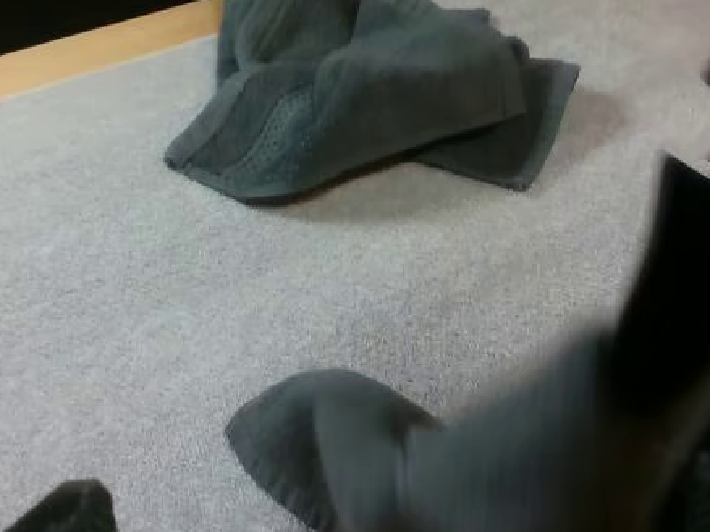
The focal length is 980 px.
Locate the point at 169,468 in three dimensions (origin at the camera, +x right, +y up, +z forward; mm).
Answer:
(-90, -98, 475)

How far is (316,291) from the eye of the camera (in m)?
0.56

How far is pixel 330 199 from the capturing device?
0.62 m

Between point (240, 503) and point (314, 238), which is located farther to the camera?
point (314, 238)

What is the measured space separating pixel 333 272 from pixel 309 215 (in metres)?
0.05

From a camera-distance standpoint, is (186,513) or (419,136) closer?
(186,513)

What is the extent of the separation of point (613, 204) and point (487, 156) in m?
0.09

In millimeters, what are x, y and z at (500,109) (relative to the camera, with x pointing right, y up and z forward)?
(94, 102, 643)

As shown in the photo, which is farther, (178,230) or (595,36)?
(595,36)

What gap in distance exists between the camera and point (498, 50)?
25.00 inches

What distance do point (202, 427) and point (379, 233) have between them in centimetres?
17.1

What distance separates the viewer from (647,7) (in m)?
0.79

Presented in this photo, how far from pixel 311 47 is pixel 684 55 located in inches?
11.02

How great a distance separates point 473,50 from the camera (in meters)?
0.63

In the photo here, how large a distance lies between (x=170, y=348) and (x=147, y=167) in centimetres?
15.8

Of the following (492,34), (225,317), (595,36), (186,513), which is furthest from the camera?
(595,36)

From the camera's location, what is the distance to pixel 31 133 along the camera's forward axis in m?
0.66

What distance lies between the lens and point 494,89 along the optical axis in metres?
0.64

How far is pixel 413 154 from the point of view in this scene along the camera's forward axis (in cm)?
64.4

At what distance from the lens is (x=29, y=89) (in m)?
0.70

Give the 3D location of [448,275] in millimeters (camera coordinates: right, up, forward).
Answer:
(55, -6, 572)

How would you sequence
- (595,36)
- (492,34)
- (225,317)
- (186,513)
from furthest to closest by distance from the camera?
1. (595,36)
2. (492,34)
3. (225,317)
4. (186,513)

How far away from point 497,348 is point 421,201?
12.6 cm
